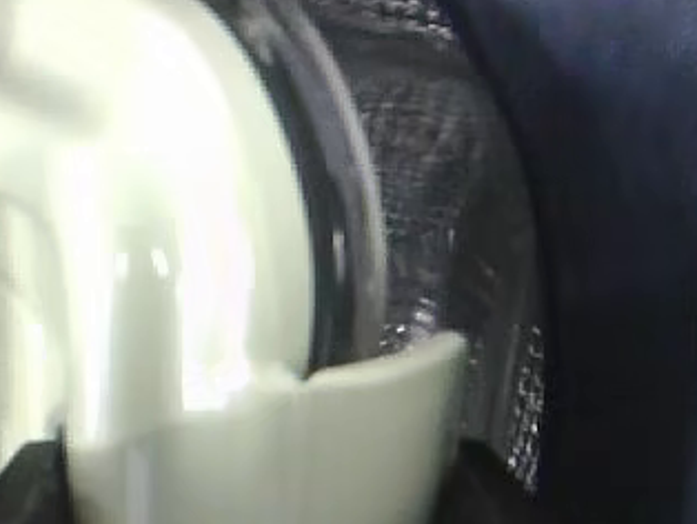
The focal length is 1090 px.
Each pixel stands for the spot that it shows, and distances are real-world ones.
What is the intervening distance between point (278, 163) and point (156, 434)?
0.085ft

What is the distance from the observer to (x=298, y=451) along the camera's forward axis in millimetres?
93

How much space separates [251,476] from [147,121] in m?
0.032

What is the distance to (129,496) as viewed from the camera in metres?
0.096

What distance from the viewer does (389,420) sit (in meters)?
0.096

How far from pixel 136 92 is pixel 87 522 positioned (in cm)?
4.1

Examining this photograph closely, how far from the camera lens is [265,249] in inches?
3.57

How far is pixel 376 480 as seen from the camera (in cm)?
9.7

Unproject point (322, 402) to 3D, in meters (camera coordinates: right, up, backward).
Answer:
(-0.002, -0.012, -0.092)

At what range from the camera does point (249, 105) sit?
9.2cm

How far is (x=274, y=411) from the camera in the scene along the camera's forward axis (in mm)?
91

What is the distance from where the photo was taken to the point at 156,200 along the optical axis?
92 mm

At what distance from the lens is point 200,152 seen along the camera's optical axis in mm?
91

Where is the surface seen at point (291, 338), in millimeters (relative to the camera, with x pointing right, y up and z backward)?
(-5, -6, -92)

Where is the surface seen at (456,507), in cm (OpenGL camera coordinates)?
(1.0, -2.3, -10.4)
